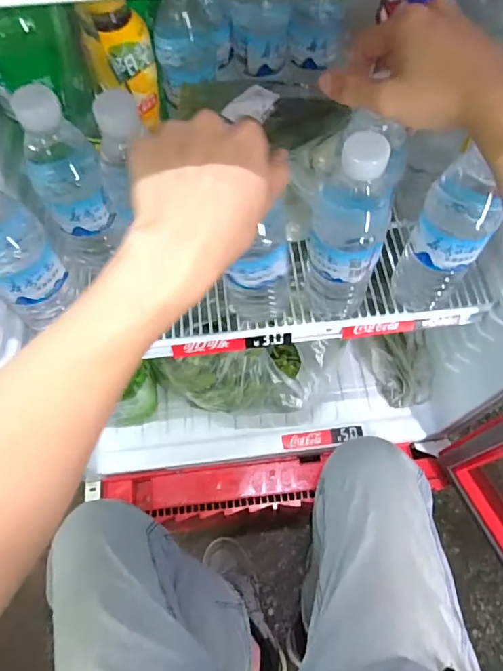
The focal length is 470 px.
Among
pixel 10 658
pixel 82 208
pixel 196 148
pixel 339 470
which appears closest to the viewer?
pixel 196 148

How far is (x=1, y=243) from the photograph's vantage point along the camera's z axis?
1.263ft

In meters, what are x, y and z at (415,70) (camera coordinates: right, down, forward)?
(0.110, -0.178, 0.316)

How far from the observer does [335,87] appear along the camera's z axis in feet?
1.155

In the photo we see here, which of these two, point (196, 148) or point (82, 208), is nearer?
point (196, 148)

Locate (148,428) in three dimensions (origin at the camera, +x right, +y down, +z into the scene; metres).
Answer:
(-0.167, 0.149, 0.761)

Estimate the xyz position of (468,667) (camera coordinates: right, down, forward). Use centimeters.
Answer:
(22.5, 34.3, 48.9)

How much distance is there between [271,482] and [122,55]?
2.054 ft

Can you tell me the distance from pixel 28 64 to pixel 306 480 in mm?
664

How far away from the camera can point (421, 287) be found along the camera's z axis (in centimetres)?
51.6

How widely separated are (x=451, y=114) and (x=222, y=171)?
0.161 meters

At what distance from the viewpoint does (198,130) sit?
0.922 feet

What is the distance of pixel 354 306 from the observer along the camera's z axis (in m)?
0.503

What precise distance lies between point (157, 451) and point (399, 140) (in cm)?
57.1

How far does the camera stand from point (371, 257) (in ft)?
1.356

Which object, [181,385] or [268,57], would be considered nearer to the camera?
[268,57]

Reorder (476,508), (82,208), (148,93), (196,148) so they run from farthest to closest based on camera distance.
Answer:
(476,508) > (148,93) > (82,208) > (196,148)

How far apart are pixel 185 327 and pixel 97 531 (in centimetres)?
28.1

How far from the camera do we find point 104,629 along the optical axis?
0.532m

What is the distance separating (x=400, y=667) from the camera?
479 mm

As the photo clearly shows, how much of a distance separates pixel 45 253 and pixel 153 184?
7.07 inches

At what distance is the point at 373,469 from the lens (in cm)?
59.5

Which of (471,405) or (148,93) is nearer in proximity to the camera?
(148,93)
